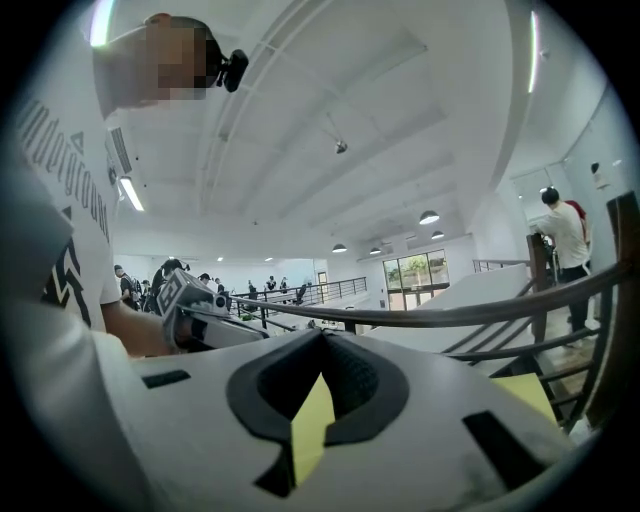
Prompt: Tell me how far it is between point (207, 217) and point (293, 130). Give it in metres.
Response: 3.66

Prompt: depth of point (206, 309)
Give it in metres.
Response: 0.19

Prompt: What's the distance to point (369, 118) from the camera position in metres?
Response: 2.11

Prompt: between point (285, 170) and point (351, 314) which is further from camera
Response: point (285, 170)

Prompt: Which of these is closer to the viewer: point (293, 130) or point (207, 217)?
Response: point (293, 130)

Prompt: Estimate how far from the lens point (336, 179) is. Give it in metres.
Response: 3.80

Prompt: how far is point (336, 179) from point (351, 314) in real life
Give it in metres.
Response: 3.75

Prompt: Between point (369, 118) and point (285, 170), what's the distance in metres?
Response: 2.11

